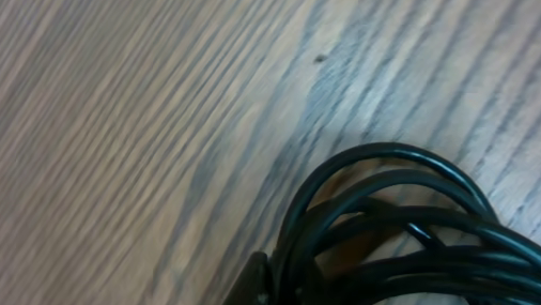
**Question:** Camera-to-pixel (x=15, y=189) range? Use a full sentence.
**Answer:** Pixel (x=15, y=189) lies at roughly 15.6 cm from the camera.

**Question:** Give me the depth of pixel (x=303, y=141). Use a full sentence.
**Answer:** In this image, the depth of pixel (x=303, y=141) is roughly 12.2 cm.

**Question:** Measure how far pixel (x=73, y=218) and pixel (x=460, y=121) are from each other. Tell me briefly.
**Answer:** Straight-line distance, pixel (x=73, y=218) to pixel (x=460, y=121): 15.2 cm.

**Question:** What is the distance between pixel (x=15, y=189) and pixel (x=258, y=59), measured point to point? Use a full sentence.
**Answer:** In the real scene, pixel (x=15, y=189) and pixel (x=258, y=59) are separated by 12.1 cm, point to point.

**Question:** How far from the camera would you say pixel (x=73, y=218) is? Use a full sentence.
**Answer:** Pixel (x=73, y=218) sits 14.7 cm from the camera.

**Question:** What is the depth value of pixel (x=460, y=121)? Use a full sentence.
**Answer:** The camera sees pixel (x=460, y=121) at a depth of 10.8 cm.

